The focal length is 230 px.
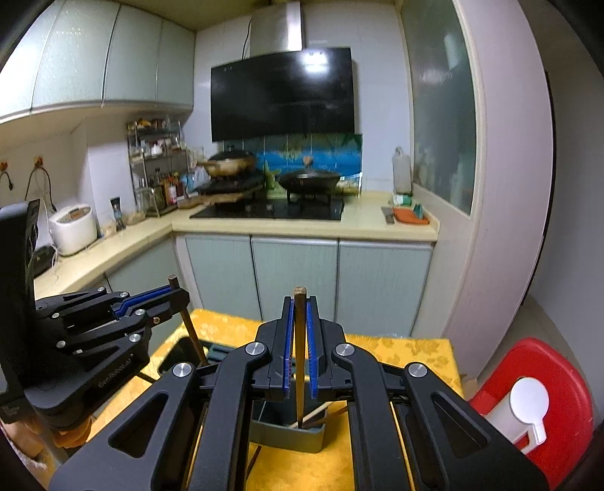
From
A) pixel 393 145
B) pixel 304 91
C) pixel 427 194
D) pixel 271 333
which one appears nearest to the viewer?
pixel 271 333

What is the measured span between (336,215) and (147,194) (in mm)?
1064

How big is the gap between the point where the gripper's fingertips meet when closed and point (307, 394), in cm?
17.1

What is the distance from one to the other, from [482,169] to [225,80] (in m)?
1.361

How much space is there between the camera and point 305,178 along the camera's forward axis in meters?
0.947

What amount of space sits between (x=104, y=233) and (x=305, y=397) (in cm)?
122.7

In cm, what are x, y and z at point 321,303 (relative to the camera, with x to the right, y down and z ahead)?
(9.4, 24.4, 101.4)

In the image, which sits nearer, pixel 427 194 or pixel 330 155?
pixel 427 194

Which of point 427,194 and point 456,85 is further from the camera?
point 427,194

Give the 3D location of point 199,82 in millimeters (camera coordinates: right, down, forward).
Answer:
(-703, -1155, 1205)

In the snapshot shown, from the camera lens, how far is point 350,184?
131.5 centimetres

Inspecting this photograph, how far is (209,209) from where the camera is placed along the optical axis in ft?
3.868

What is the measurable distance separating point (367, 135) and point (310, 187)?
0.528 metres

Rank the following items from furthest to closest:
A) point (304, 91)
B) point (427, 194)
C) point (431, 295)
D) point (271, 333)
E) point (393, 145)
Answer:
point (393, 145) → point (304, 91) → point (427, 194) → point (431, 295) → point (271, 333)

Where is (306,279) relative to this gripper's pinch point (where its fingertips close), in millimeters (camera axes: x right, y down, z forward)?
(28, 95, 849)

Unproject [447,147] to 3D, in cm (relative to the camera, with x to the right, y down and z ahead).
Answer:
(53.3, -36.2, 65.9)

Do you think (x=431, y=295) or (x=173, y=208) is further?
(x=173, y=208)

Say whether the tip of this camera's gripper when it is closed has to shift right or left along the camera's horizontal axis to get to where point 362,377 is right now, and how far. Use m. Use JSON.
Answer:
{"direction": "right", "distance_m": 0.018}

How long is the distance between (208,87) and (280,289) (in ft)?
4.586

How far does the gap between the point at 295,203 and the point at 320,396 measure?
1.133 metres

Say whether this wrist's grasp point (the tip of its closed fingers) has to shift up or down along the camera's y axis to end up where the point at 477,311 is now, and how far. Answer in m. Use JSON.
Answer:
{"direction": "down", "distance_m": 0.172}

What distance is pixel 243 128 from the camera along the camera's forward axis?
1.180 m

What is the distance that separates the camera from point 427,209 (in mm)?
897

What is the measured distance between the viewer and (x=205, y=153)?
1412 millimetres

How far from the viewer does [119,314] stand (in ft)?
0.403

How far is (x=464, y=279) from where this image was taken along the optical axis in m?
0.552

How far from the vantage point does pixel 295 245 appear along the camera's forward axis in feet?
3.035
